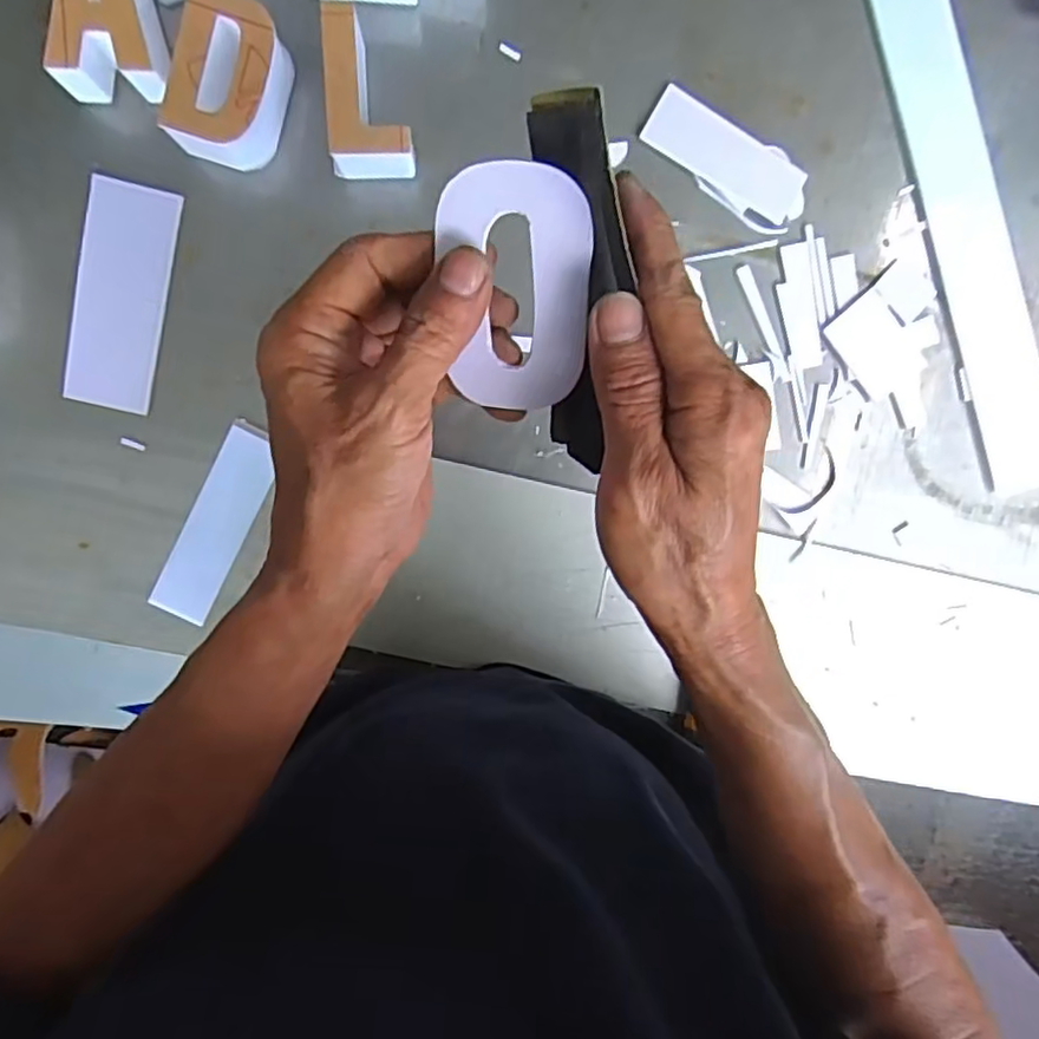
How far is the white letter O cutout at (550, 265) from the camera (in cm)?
26.6
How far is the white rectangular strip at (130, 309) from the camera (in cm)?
46.7
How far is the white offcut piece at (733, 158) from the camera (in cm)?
48.3
